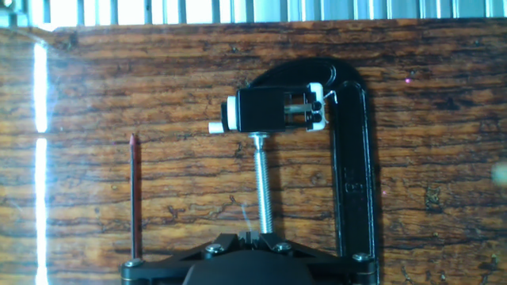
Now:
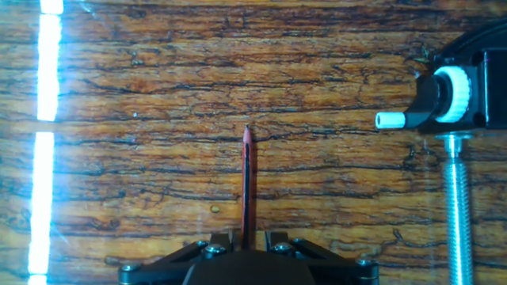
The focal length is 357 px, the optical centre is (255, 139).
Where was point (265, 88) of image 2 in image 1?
[145, 109]
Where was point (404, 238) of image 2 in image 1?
[236, 201]
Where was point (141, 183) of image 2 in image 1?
[67, 172]
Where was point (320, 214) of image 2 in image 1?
[183, 188]
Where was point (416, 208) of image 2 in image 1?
[244, 181]
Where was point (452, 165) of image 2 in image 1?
[258, 154]
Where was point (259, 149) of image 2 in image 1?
[142, 148]
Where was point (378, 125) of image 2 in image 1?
[210, 131]
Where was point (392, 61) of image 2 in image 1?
[226, 89]
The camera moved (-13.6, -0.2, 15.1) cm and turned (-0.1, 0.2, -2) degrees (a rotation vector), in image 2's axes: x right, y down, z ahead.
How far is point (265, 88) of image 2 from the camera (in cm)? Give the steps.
Match in image 1: (145, 109)
Lens distortion: small
With the camera's turn undone = (145, 109) rotated by (0.1, -0.2, 2) degrees = (145, 104)
Shift in x = 145 - 265 = -120 px
Pixels from centre = 145 - 255 = -110 px
Depth = (focal length * move right - pixels from centre * move ahead) / shift = (357 * (-13.6) - (-110) * 15.1) / (-120) = (-4855.2 - (-1661)) / (-120) = -3194.2 / (-120) = 26.6 cm
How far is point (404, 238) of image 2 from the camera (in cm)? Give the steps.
Match in image 1: (236, 201)
Lens distortion: small
With the camera's turn undone = (236, 201) rotated by (0.1, -0.2, 2) degrees = (233, 200)
Shift in x = 233 - 404 = -171 px
Pixels from centre = 233 - 255 = -22 px
Depth = (focal length * move right - pixels from centre * move ahead) / shift = (357 * (-13.6) - (-22) * 15.1) / (-171) = (-4855.2 - (-332.2)) / (-171) = -4523 / (-171) = 26.5 cm
